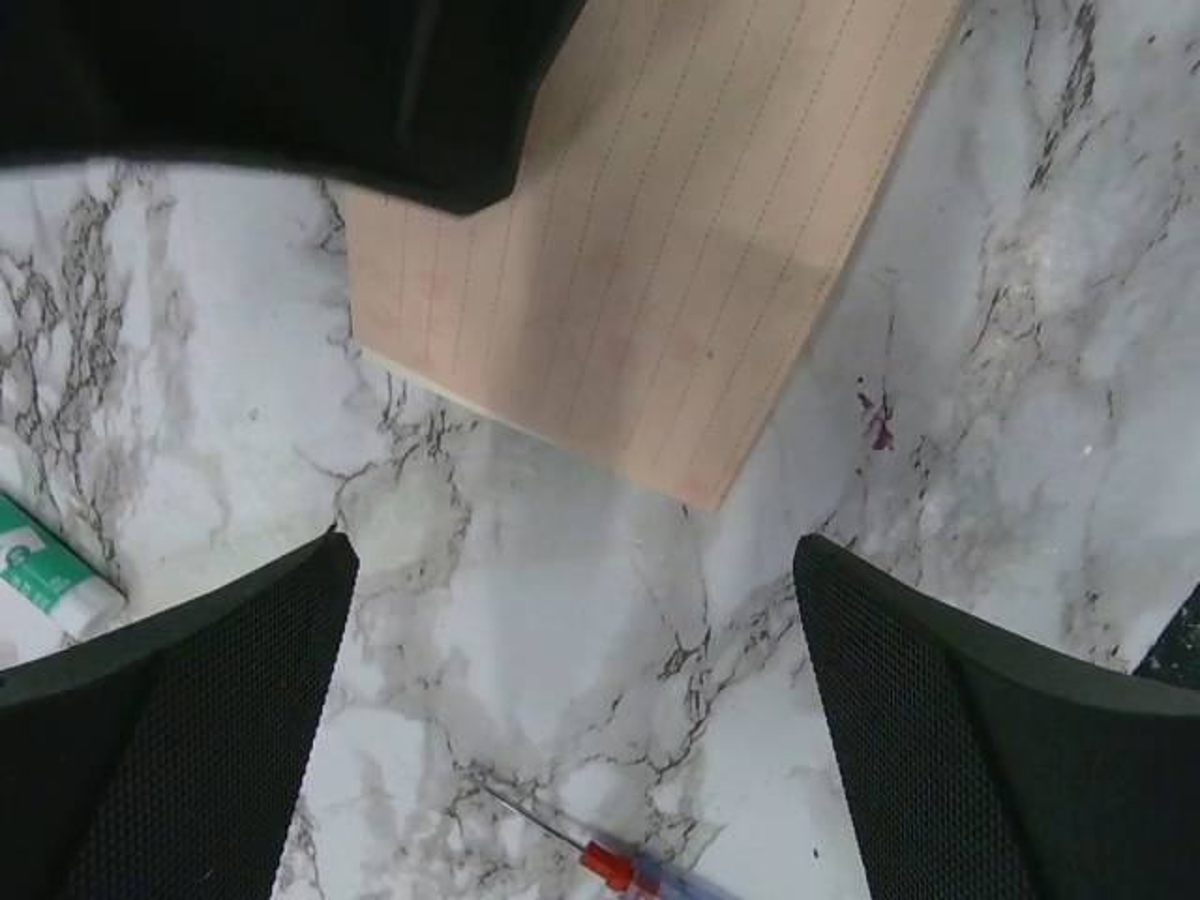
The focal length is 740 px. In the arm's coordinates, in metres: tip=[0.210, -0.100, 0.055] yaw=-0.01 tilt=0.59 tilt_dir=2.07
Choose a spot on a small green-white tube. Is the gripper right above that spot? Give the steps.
Small green-white tube: at (44, 570)
Spot straight below the gripper: (633, 474)
Offset right in the picture ~ -0.208 m
Offset up in the picture ~ -0.055 m
Picture right, in the arm's axes = (cos(yaw), sin(yaw)) = (cos(-0.01), sin(-0.01)) = (1.000, -0.010)
Picture up, in the arm's axes = (-sin(yaw), cos(yaw)) = (0.010, 1.000)
Move = offset right * picture right + offset up * picture up = -0.208 * (1.000, -0.010) + (-0.055) * (0.010, 1.000) = (-0.209, -0.053) m
Goal = tip + move = (0.210, -0.100) + (-0.209, -0.053) = (0.001, -0.153) m
Length of the move = sqrt((-0.209)**2 + (-0.053)**2) = 0.216 m
Lined up (within 0.02 m)? 0.216 >= 0.02, so no
